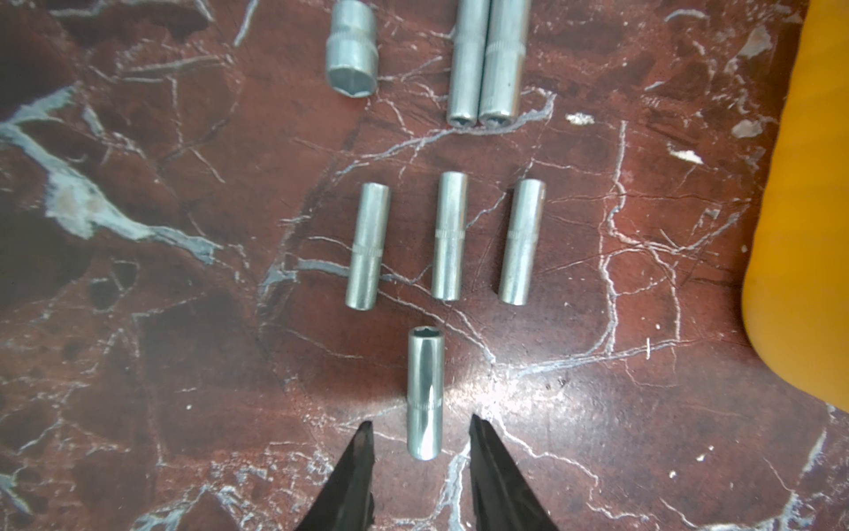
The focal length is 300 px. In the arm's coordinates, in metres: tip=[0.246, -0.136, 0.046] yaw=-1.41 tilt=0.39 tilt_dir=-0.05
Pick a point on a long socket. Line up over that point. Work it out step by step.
Long socket: at (425, 394)
Where the gripper would land: (419, 396)
Offset right in the image ~ 0.002 m
Offset up in the image ~ 0.001 m
Image right, in the arm's axes = (cos(yaw), sin(yaw)) = (cos(-1.41), sin(-1.41)) = (0.160, -0.987)
Image up, in the arm's axes = (-sin(yaw), cos(yaw)) = (0.987, 0.160)
Move = offset right * image right + offset up * image up = 0.002 * (0.160, -0.987) + 0.001 * (0.987, 0.160) = (0.001, -0.002) m
New position = tip + move = (0.246, -0.136) + (0.001, -0.002) = (0.247, -0.138) m
Distance to move = sqrt(0.001**2 + (-0.002)**2) = 0.002 m
Lined up before the move (within 0.02 m)? 0.002 < 0.02, so yes
